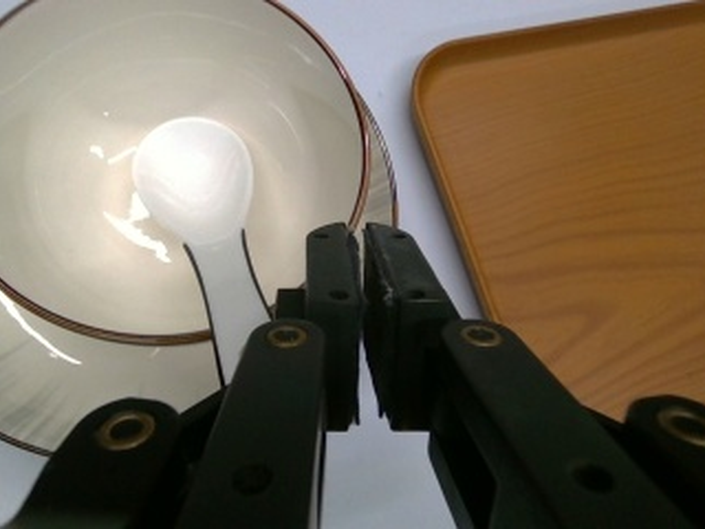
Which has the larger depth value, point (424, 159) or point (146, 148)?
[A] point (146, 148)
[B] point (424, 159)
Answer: B
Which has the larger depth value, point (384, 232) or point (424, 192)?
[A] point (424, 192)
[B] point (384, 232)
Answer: A
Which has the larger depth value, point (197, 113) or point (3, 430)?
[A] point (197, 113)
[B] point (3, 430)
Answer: A
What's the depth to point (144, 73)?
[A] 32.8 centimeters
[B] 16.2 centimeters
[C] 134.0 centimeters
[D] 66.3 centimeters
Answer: B
